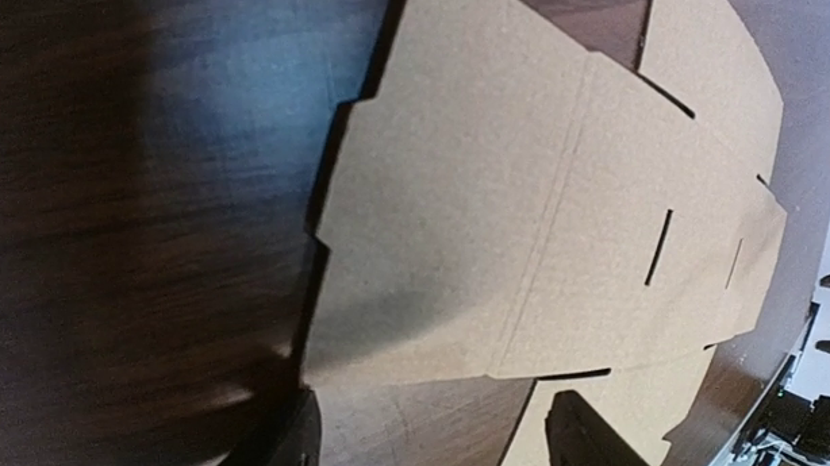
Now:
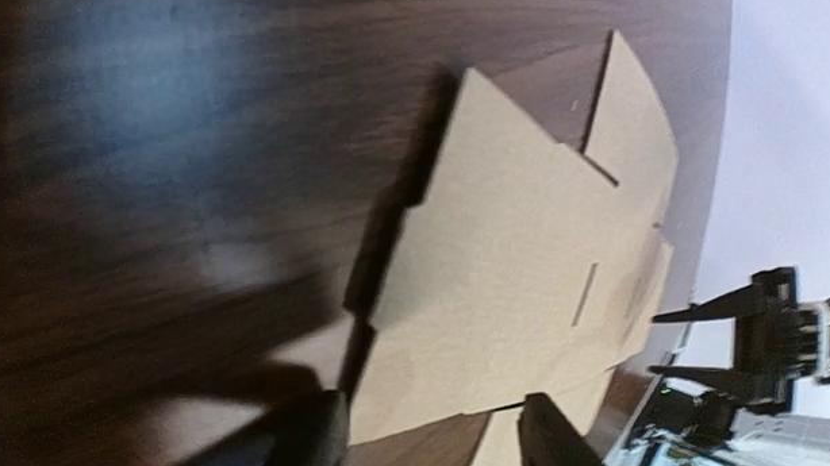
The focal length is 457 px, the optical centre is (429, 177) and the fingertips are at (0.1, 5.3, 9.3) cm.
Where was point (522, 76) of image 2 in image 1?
[592, 18]
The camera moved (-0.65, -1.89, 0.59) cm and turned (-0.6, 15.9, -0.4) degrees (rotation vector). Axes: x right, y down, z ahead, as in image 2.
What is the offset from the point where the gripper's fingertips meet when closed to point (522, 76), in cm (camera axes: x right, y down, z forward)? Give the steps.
In image 1: (592, 18)
Lens distortion: too large to triangulate
Depth by eye ≈ 12.2 cm
Right of the camera ≈ 2.6 cm
Down from the camera ≈ -2.8 cm
Offset = (right, down, depth) - fingertips = (2.6, -2.8, 12.2) - (0.1, 5.3, 9.3) = (2.5, -8.1, 2.9) cm
Between the fingers? no
